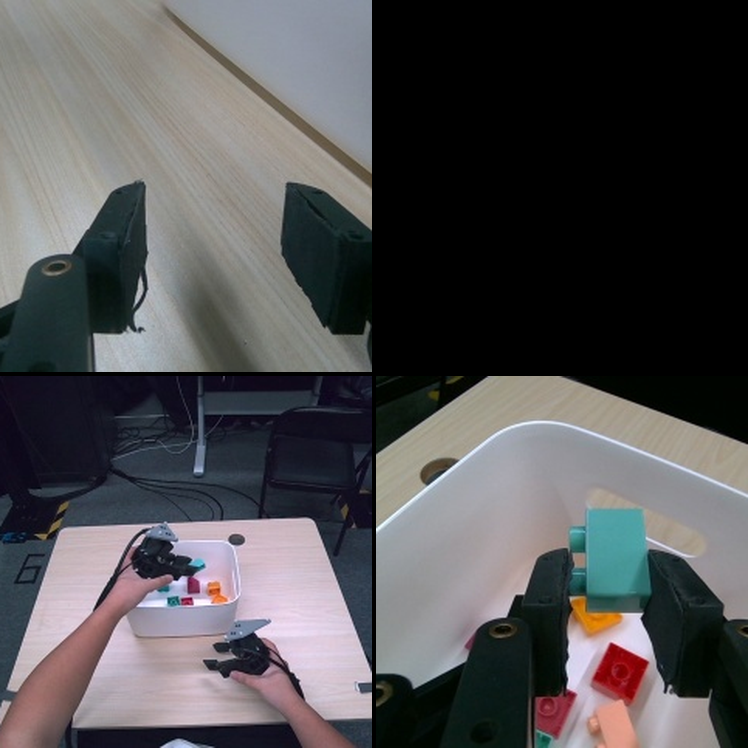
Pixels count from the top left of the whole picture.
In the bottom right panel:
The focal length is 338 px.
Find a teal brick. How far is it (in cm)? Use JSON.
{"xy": [614, 561], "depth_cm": 9.4}
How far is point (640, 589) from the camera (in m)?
0.09
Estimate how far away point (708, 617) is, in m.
0.07
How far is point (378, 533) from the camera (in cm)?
14.4
